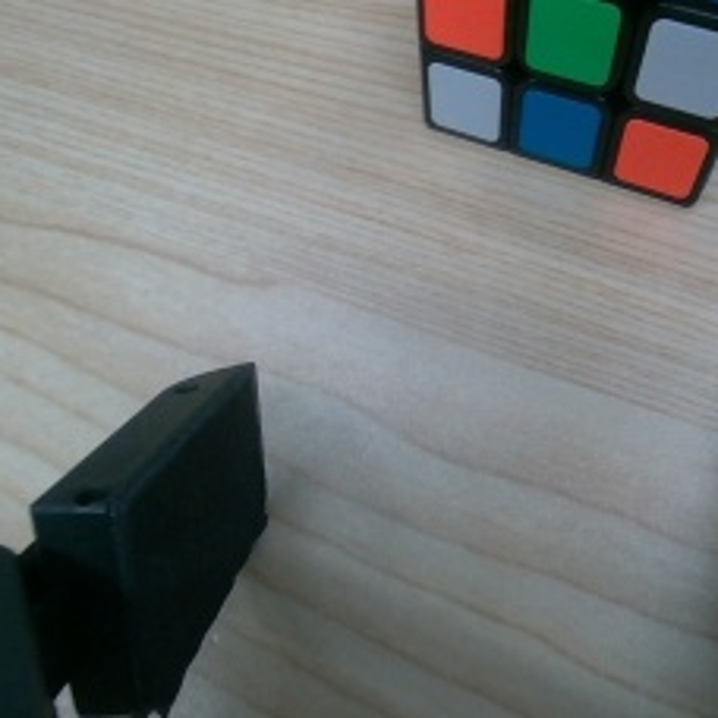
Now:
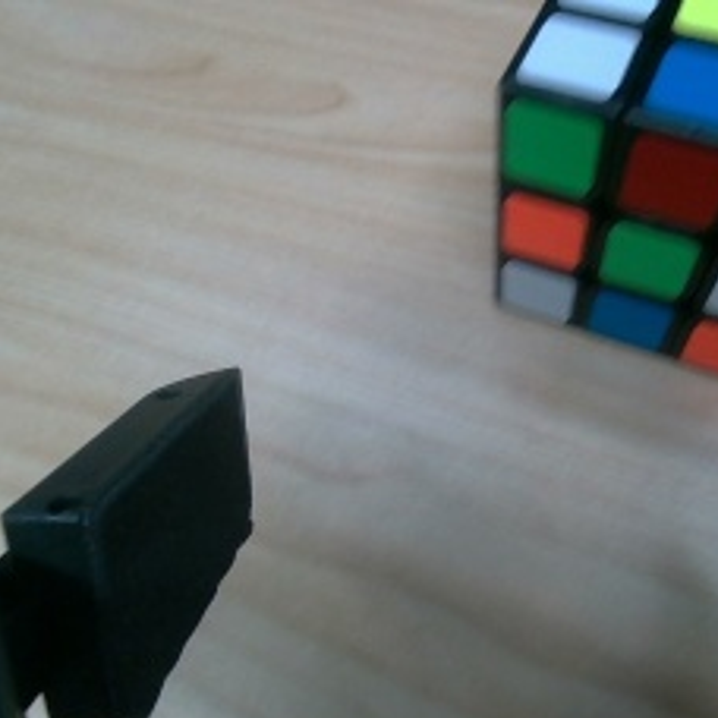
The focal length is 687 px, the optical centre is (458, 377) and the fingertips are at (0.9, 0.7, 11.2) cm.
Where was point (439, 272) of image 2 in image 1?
[370, 98]
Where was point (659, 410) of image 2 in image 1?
[590, 228]
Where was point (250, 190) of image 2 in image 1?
[176, 20]
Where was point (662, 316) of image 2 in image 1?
[592, 117]
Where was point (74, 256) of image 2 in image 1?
out of view
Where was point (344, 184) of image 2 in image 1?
[275, 15]
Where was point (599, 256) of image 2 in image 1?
[524, 35]
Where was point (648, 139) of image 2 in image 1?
out of view
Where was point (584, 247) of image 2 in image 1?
[507, 24]
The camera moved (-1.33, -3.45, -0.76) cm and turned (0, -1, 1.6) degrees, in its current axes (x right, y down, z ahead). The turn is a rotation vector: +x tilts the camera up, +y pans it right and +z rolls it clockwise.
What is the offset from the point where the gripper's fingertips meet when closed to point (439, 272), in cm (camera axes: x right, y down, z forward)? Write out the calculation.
In image 1: (370, 98)
Lens distortion: small
Corrected for the turn = (370, 98) rotated by (0, 1, -1.6) degrees = (374, 101)
Parallax in y = 101 − 272 = -171 px
Pixels from centre = 101 − 377 = -276 px
Depth = (focal length × move down − pixels from centre × move ahead) ÷ parallax = (687 × (-3.45) − (-276) × (-0.76)) ÷ (-171) = (-2370.15 − 209.76) ÷ (-171) = -2579.91 ÷ (-171) = 15.1 cm
Right of the camera = (x − centre x) × depth ÷ focal length = (439 − 458) × 15.1 ÷ 687 = -0.4 cm
Down from the camera = (y − centre y) × depth ÷ focal length = (272 − 377) × 15.1 ÷ 687 = -2.3 cm
From the fingertips = (right, down, depth) − fingertips = (-0.4, -2.3, 15.1) − (0.9, 0.7, 11.2) = (-1.3, -3.0, 3.9) cm
Would closing now pinch that exact spot? no
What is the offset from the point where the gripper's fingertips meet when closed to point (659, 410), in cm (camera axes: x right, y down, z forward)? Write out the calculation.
In image 1: (590, 228)
Lens distortion: small
Corrected for the turn = (590, 228) rotated by (0, 1, -1.6) degrees = (598, 224)
Parallax in y = 224 − 410 = -186 px
Pixels from centre = 224 − 377 = -153 px
Depth = (focal length × move down − pixels from centre × move ahead) ÷ parallax = (687 × (-3.45) − (-153) × (-0.76)) ÷ (-186) = (-2370.15 − 116.28) ÷ (-186) = -2486.43 ÷ (-186) = 13.4 cm
Right of the camera = (x − centre x) × depth ÷ focal length = (659 − 458) × 13.4 ÷ 687 = 3.9 cm
Down from the camera = (y − centre y) × depth ÷ focal length = (410 − 377) × 13.4 ÷ 687 = 0.6 cm
From the fingertips = (right, down, depth) − fingertips = (3.9, 0.6, 13.4) − (0.9, 0.7, 11.2) = (3.0, -0.1, 2.2) cm
Would closing now pinch that exact spot? no
